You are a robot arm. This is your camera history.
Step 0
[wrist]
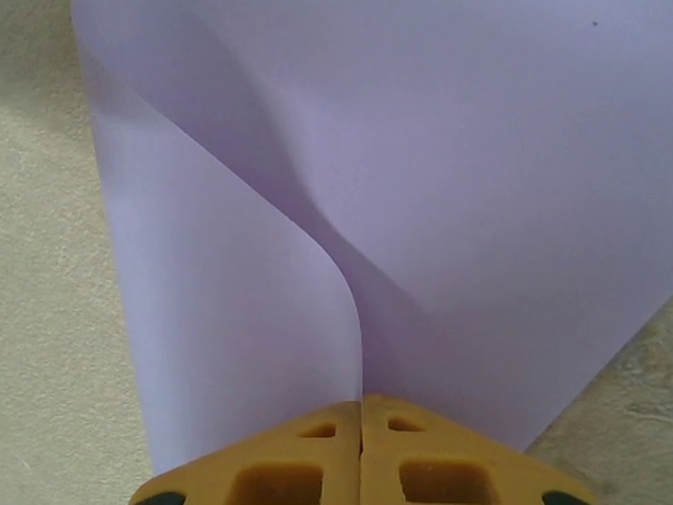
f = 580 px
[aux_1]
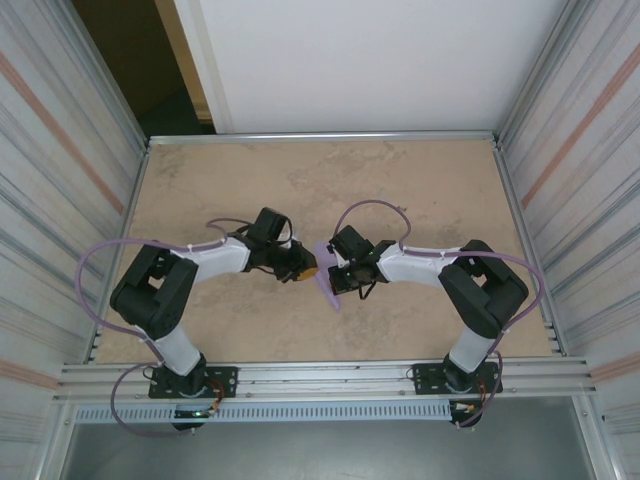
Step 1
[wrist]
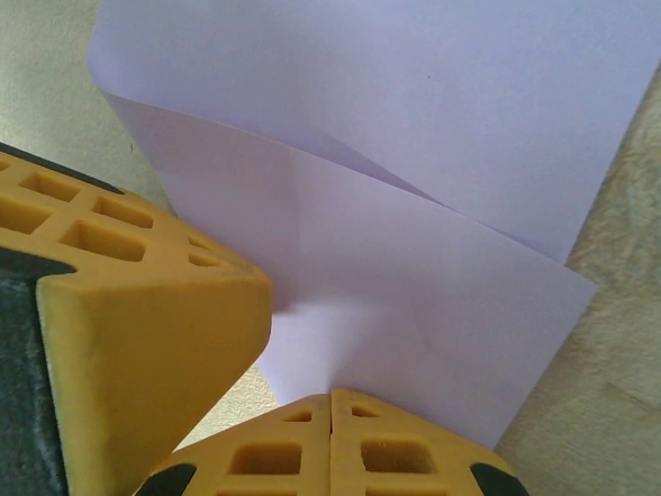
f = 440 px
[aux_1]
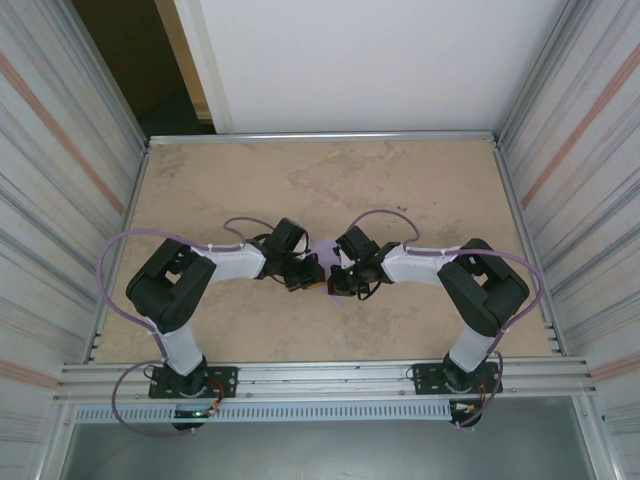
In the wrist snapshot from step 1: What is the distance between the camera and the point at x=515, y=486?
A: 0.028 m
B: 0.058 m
B
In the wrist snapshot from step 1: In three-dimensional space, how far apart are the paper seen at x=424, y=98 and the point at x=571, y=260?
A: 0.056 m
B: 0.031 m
B
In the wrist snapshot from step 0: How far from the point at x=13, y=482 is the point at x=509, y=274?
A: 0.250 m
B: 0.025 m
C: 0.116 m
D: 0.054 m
C
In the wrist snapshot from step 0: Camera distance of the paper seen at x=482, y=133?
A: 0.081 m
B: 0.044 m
A
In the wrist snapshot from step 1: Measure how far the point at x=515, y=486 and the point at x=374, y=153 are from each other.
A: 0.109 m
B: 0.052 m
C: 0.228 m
B
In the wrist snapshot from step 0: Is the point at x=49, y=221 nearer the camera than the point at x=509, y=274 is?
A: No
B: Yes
A
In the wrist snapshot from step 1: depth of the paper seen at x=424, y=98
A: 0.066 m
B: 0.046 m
A
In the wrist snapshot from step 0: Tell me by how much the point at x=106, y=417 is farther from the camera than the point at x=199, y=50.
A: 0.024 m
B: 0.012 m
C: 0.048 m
A
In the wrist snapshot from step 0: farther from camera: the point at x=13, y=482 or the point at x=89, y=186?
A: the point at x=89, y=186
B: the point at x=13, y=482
B
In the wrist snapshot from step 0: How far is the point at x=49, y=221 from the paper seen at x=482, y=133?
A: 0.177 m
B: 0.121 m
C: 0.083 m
C
